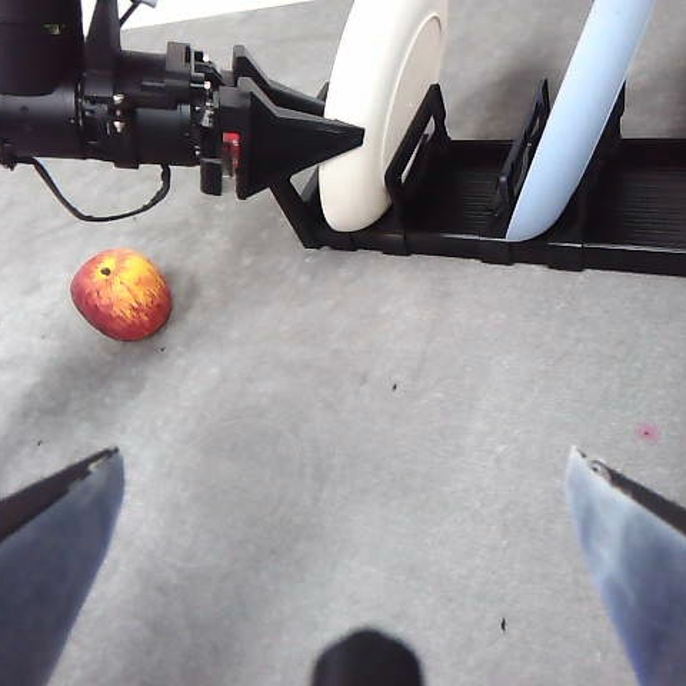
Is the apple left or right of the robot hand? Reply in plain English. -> For the apple, it's left.
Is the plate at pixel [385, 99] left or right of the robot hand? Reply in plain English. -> For the plate, it's right.
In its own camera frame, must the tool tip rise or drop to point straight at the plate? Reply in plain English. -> Looks like up.
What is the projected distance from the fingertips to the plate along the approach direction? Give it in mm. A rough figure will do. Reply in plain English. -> The plate: 309 mm.
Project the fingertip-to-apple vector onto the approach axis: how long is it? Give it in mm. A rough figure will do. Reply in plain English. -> 372 mm more.
